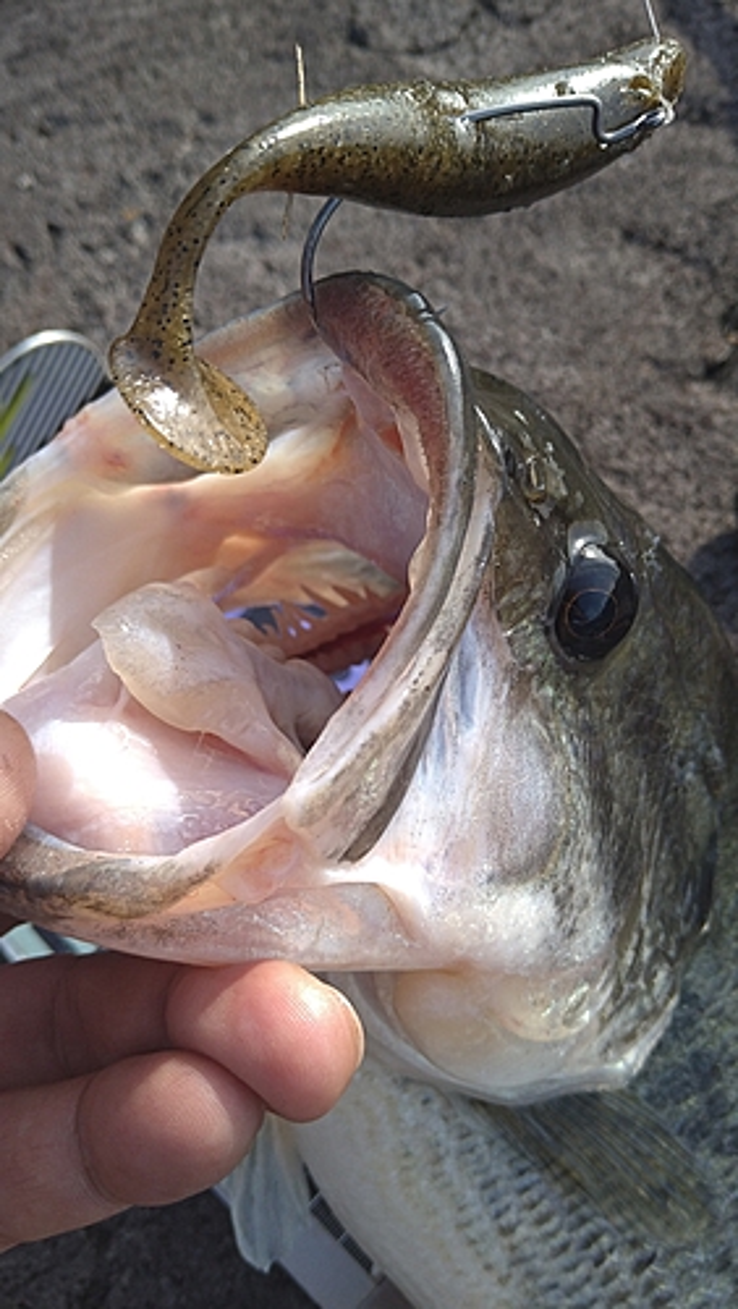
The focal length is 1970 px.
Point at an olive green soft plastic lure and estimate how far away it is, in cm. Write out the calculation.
Pixel: (378, 174)
Opposite edges: (111, 367), (655, 32)
Span in the image = √((655 - 111)² + (367 - 32)²) = 639 px
Physical span ≈ 8.6 cm
Distance from the camera = focal length × physical span / span in the image = 1970 × 8.6 / 639 = 26.5 cm
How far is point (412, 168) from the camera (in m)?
0.266
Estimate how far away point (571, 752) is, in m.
0.315
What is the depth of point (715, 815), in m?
0.358
